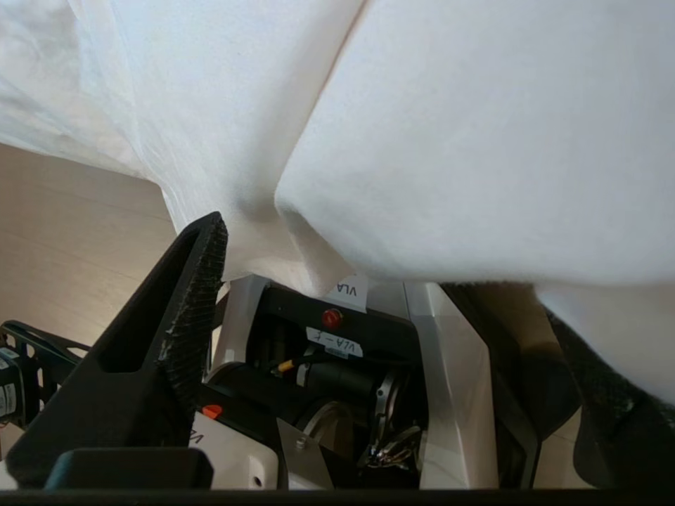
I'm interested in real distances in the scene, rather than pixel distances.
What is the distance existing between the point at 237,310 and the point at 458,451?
40.1 centimetres

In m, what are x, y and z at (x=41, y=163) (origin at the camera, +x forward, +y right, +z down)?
(1.407, -0.915, -0.277)

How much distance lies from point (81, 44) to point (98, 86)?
0.096 feet

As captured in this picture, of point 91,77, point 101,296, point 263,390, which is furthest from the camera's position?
point 101,296

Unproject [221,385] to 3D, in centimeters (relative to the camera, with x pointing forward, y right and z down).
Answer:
(53.2, -13.5, 15.5)

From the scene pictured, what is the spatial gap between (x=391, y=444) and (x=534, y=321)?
16.98 inches

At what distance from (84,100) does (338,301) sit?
0.410 m

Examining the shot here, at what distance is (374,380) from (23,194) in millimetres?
1400

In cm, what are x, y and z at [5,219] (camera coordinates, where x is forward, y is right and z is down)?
(158.1, -115.2, -11.6)

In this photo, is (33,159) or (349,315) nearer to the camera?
(349,315)

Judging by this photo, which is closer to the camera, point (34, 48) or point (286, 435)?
point (34, 48)

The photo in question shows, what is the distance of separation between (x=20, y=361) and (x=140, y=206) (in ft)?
2.248

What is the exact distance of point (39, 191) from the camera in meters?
1.442

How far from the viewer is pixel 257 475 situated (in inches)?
15.88

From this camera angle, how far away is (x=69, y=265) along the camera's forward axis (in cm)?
143.6

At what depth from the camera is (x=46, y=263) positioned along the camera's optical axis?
1.506 m

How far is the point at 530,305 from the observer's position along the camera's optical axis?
2.436 feet

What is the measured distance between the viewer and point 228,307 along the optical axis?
2.494 feet

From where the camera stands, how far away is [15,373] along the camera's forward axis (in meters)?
0.574

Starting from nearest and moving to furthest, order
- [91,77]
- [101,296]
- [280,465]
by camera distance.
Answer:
[91,77] → [280,465] → [101,296]

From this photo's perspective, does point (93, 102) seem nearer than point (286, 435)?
Yes

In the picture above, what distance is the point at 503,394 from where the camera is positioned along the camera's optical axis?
57.7 centimetres

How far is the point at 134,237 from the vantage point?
48.99 inches
